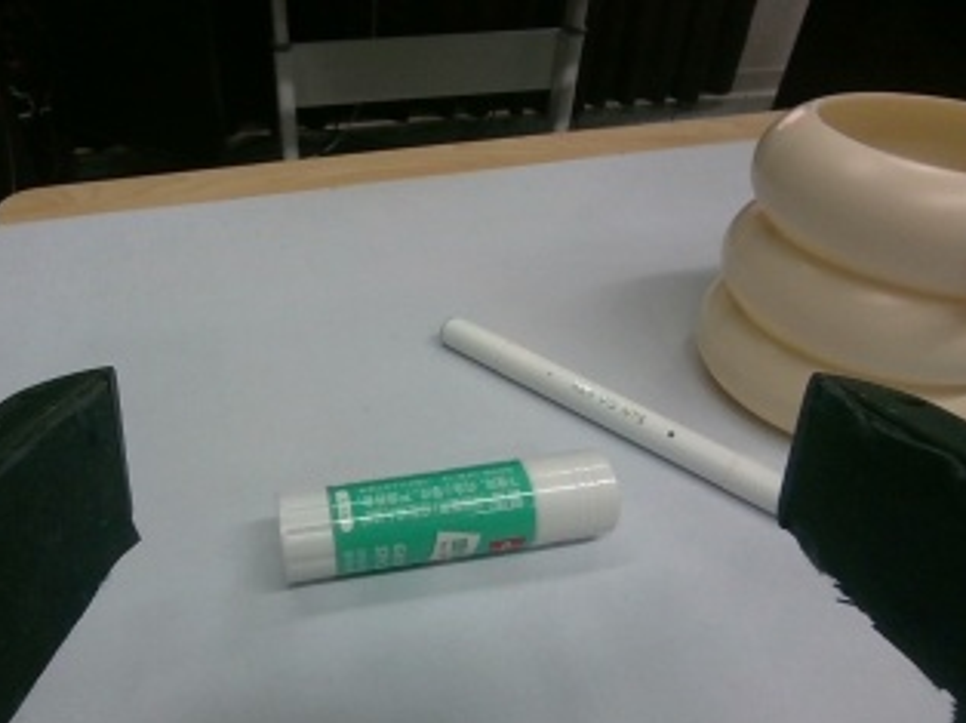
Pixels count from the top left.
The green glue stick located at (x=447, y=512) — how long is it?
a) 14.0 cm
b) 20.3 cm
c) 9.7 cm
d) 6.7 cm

c) 9.7 cm

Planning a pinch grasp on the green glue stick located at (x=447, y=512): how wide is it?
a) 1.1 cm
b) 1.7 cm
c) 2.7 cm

c) 2.7 cm

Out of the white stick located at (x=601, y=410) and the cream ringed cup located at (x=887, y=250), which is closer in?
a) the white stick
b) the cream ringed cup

b) the cream ringed cup

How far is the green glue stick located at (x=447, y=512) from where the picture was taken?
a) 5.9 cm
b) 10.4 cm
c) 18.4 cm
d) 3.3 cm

c) 18.4 cm

